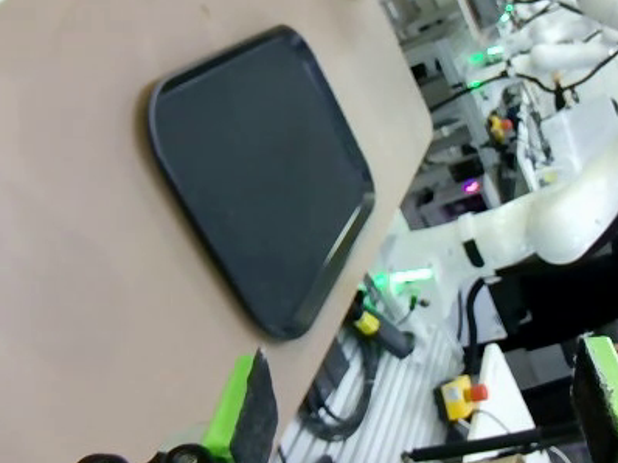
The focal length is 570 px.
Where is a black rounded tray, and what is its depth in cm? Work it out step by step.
Position in the image: (260, 173)
Opposite edges: (209, 57), (328, 295)
Apparent size = sqrt((328 - 209)^2 + (295 - 57)^2) = 266 px
Actual size ≈ 26.6 cm
Depth = focal length * actual size / apparent size = 570 * 26.6 / 266 = 57.0 cm
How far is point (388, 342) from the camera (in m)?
0.910
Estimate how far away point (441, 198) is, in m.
2.760
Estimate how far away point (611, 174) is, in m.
0.888
